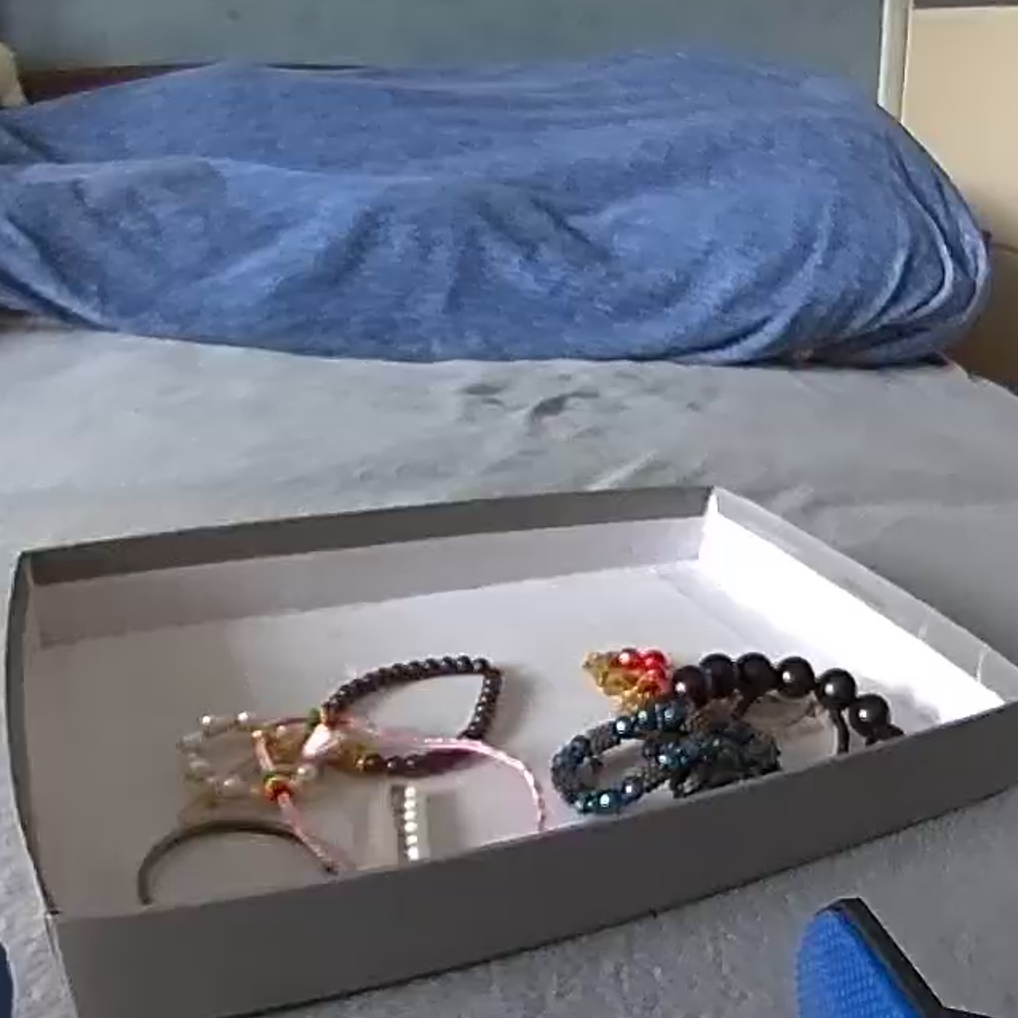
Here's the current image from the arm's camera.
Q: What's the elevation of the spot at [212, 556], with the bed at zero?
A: It's 25 mm up.
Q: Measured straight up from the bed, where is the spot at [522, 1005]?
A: It's 0 mm up.
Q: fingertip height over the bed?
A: I'd estimate 69 mm.
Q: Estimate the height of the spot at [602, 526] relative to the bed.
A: It's 23 mm up.
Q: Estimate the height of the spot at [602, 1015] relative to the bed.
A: It's 0 mm up.
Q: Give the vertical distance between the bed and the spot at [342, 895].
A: Its height is 32 mm.
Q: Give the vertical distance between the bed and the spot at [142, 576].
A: It's 21 mm up.
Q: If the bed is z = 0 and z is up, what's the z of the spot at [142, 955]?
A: It's 25 mm up.
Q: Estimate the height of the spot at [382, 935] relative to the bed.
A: It's 18 mm up.
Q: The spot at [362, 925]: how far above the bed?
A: Its height is 22 mm.
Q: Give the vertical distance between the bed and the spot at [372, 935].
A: Its height is 18 mm.
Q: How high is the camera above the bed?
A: It's 160 mm up.
